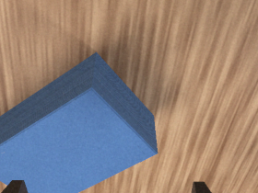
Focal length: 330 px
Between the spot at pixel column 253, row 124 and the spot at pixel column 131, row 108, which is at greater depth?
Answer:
The spot at pixel column 253, row 124.
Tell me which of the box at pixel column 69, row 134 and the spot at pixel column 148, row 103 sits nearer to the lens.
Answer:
The box at pixel column 69, row 134.
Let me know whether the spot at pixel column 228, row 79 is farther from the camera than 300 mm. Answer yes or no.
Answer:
No.
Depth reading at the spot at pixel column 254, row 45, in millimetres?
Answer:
183 mm.
